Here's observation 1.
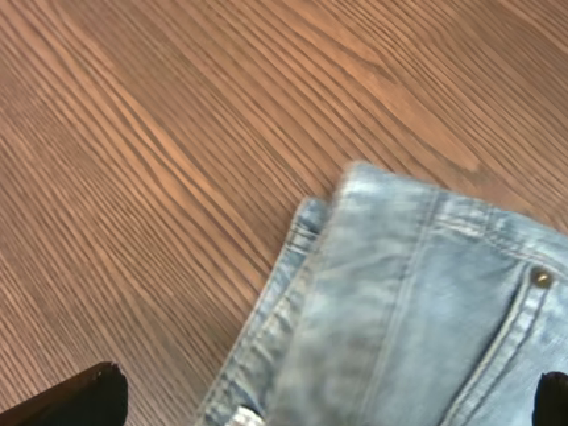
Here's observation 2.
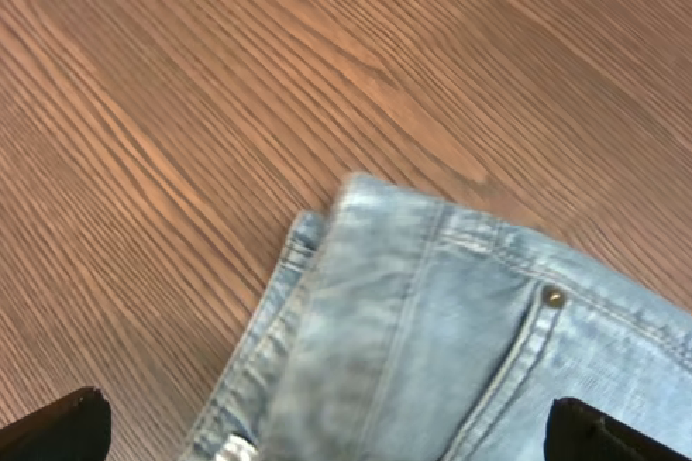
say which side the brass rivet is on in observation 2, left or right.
right
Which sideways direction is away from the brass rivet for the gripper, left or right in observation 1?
left
